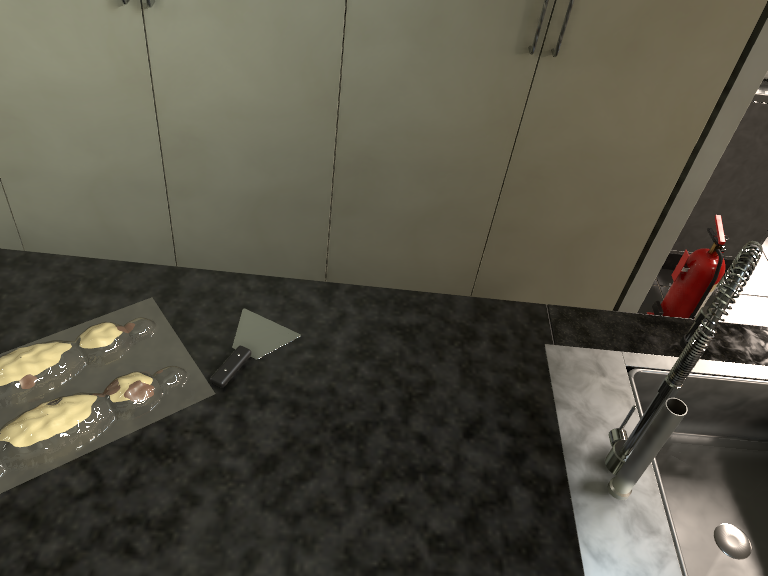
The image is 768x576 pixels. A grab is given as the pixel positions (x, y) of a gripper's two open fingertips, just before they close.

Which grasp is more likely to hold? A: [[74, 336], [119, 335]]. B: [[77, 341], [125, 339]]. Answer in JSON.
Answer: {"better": "B", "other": "finger_hits_object"}

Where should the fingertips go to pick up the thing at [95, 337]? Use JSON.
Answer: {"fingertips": [[77, 340], [124, 340]]}

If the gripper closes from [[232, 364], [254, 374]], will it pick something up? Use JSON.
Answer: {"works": false, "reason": "finger_hits_object"}

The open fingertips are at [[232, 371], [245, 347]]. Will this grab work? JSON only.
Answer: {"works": false, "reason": "finger_hits_object"}

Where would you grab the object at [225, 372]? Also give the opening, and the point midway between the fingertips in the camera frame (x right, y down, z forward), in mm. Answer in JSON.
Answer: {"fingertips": [[218, 359], [246, 375]], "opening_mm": 70, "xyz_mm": [-304, 159, 1401]}

